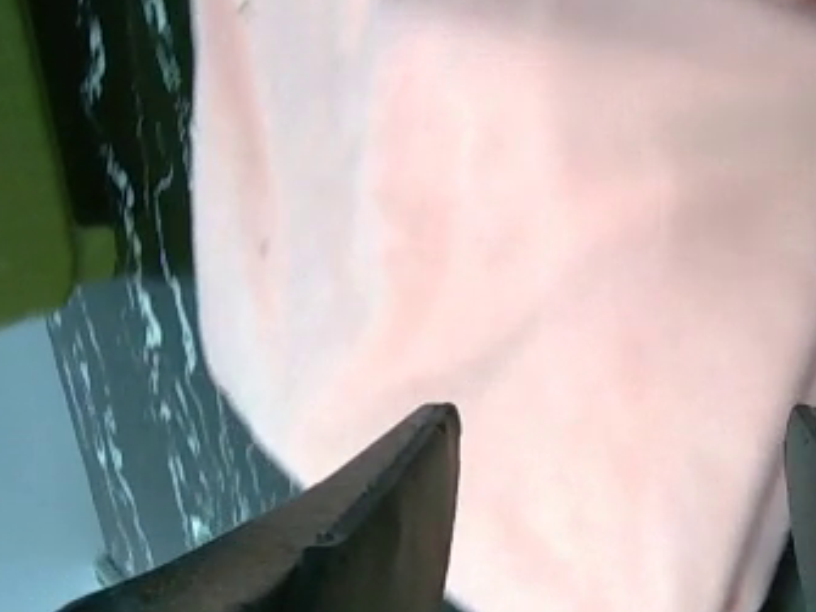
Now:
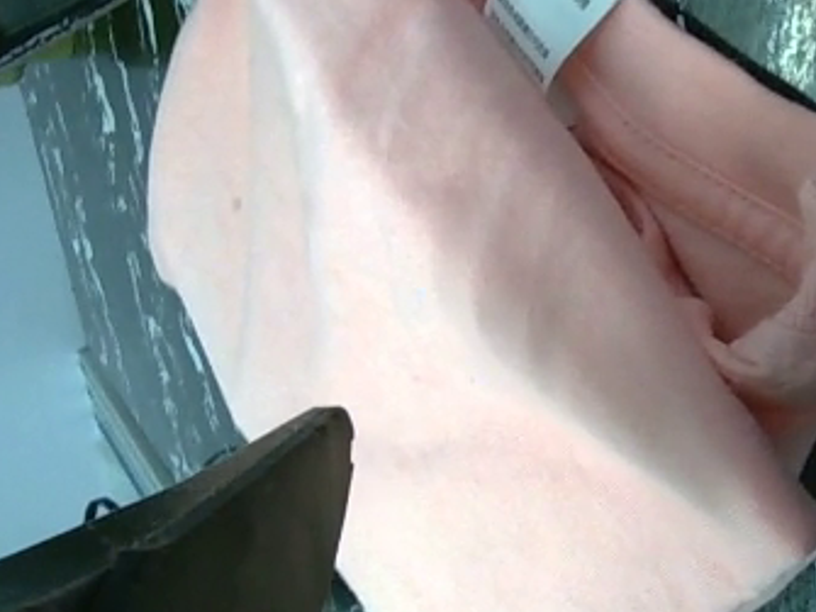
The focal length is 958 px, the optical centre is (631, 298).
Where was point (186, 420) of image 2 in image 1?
out of view
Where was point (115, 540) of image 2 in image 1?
on the gripper
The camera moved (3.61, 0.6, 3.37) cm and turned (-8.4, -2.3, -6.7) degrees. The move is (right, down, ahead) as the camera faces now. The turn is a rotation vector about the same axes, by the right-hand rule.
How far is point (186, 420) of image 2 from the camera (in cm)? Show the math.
Match in image 1: out of view, so can't triangulate
Depth by eye ≈ 57.9 cm
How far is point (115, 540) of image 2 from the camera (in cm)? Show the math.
Match in image 1: it moves with the camera, so can't triangulate
Depth by eye ≈ 9.1 cm
